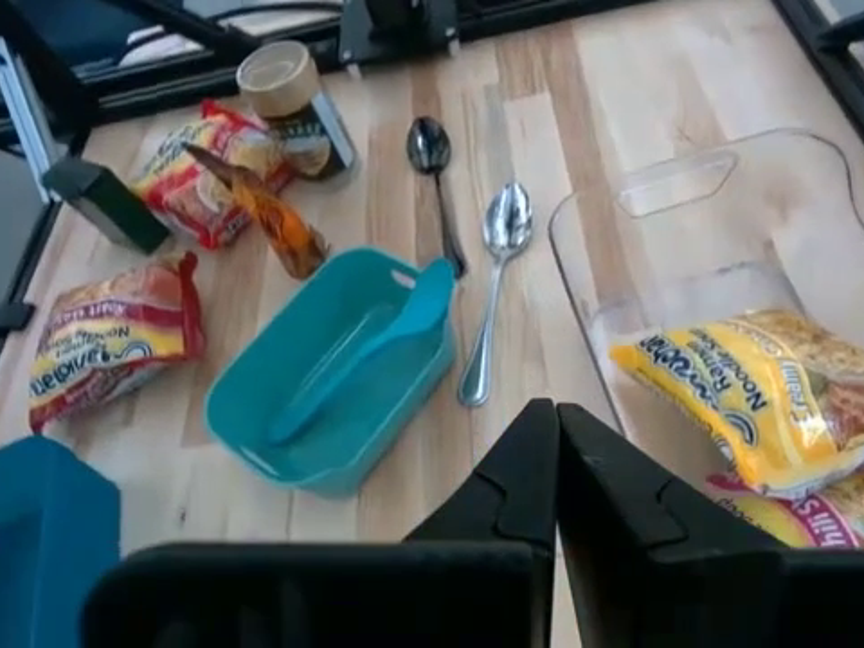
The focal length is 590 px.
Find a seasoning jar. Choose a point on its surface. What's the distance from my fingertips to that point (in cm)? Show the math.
Where the fingertips would meet: at (558, 424), depth ≈ 10.9 cm
Seasoning jar: at (279, 83), depth ≈ 43.3 cm
Ahead = object depth − fingertip depth = 43.3 − 10.9 = 32.4 cm
Right of the fingertips ≈ -17.6 cm
Down from the fingertips ≈ -19.9 cm
Total distance = √(ahead² + right² + down²) = √(32.4² + (-17.6)² + (-19.9)²) = 41.9 cm
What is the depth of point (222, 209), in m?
0.488
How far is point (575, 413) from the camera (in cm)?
9.8
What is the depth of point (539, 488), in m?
0.070
